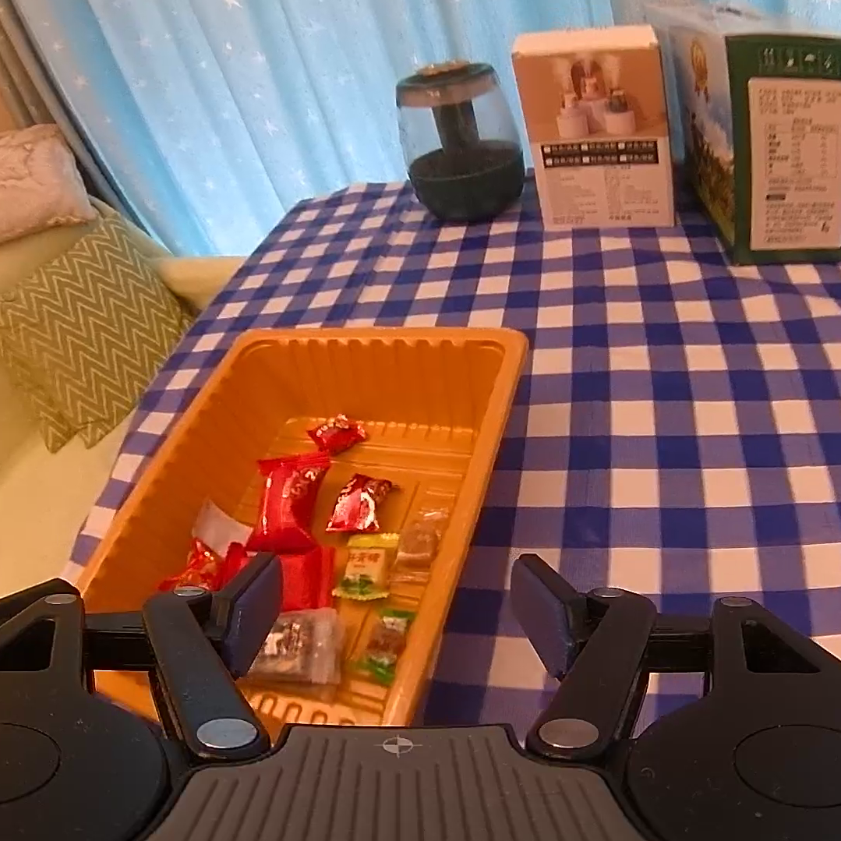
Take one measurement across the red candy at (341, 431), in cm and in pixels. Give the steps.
Real size ≈ 3.4 cm
Edge pixels: (316, 444), (359, 423)
Size in the image = √((359 - 316)² + (444 - 423)²) = 48 px
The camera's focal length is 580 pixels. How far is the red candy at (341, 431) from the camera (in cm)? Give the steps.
Distance = focal length × real size / size in the image = 580 × 3.4 / 48 = 41.1 cm
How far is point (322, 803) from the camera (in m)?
0.047
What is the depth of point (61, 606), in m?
0.079
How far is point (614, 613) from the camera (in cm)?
8.4
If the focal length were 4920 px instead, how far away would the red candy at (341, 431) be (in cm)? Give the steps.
Distance = focal length × real size / size in the image = 4920 × 3.4 / 48 = 348.5 cm
